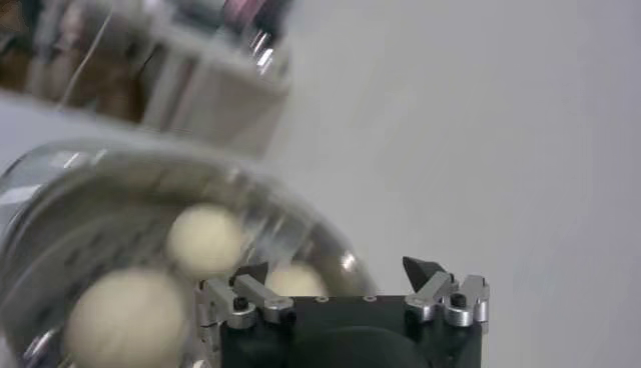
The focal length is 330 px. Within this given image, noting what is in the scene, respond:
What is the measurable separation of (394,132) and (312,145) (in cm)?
23.0

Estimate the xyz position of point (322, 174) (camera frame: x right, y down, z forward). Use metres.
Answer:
(-0.002, -0.035, 0.745)

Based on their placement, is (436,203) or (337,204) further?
(337,204)

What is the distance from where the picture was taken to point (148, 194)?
0.340 m

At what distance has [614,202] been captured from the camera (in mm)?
375

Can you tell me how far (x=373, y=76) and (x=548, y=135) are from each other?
13.77 inches

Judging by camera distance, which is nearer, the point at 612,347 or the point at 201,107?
the point at 612,347

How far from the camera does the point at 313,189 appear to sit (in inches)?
29.81

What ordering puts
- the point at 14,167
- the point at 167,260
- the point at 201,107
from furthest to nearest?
the point at 201,107, the point at 14,167, the point at 167,260

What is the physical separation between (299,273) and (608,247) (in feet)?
1.153

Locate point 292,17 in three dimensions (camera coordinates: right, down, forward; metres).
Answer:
(-0.086, -0.493, 0.936)

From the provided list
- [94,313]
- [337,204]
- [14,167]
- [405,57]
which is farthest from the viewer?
[337,204]

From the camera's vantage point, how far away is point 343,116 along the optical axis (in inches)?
28.46

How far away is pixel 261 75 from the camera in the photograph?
0.841 m

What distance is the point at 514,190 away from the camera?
17.82 inches

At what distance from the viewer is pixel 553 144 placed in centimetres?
42.7

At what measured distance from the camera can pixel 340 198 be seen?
693mm

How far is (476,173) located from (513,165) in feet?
0.168

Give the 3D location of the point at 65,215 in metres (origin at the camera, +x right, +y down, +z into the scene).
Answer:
(-0.218, 0.022, 0.277)

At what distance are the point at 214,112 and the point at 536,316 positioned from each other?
1152 millimetres

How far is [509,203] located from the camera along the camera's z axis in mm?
454

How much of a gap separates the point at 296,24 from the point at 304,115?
28.9 centimetres

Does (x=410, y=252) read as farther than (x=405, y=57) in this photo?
No
